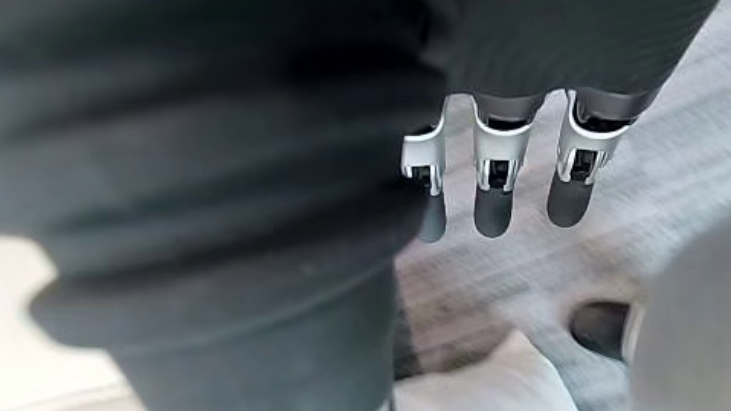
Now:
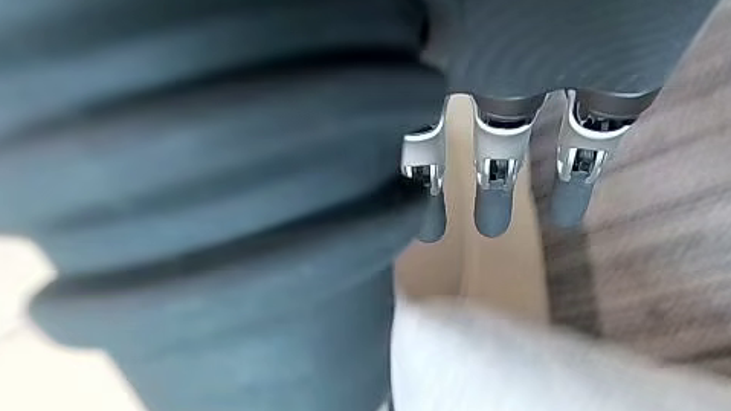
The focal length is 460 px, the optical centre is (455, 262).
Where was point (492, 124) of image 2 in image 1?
on the gripper
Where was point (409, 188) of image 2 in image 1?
on the gripper
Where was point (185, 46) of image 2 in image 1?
on the gripper
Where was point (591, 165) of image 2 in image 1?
on the gripper
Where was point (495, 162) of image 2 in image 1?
on the gripper
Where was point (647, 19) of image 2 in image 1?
on the gripper
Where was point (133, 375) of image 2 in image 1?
on the gripper
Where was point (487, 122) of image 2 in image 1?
on the gripper
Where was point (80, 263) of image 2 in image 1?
on the gripper
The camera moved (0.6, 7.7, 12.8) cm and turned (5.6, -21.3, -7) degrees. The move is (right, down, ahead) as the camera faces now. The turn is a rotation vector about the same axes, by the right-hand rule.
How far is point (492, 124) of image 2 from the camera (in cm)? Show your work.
In image 1: it moves with the camera, so can't triangulate
Depth ≈ 14.1 cm
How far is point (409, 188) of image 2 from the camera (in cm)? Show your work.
In image 1: it moves with the camera, so can't triangulate
Depth ≈ 6.3 cm
